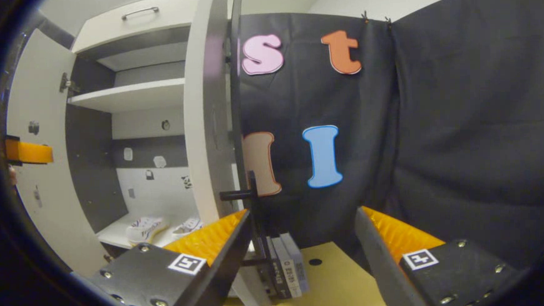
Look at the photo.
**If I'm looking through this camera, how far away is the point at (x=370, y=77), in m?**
0.835 m

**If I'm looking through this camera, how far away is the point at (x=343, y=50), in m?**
0.843 m

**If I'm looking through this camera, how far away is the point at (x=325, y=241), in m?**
0.953 m

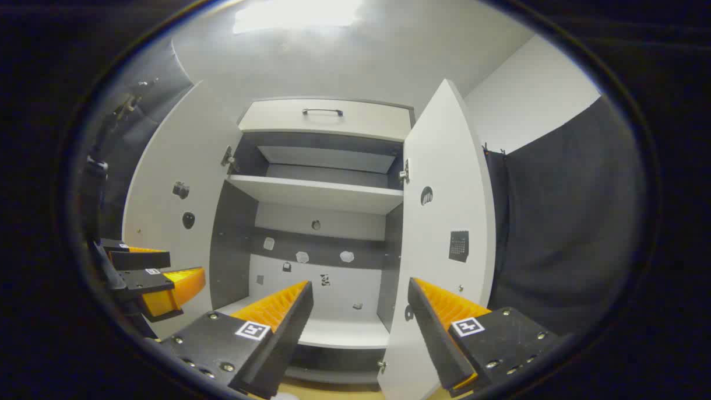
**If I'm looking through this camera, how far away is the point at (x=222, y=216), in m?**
0.438 m

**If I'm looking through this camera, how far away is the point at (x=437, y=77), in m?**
1.511 m

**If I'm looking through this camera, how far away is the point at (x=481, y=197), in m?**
0.183 m

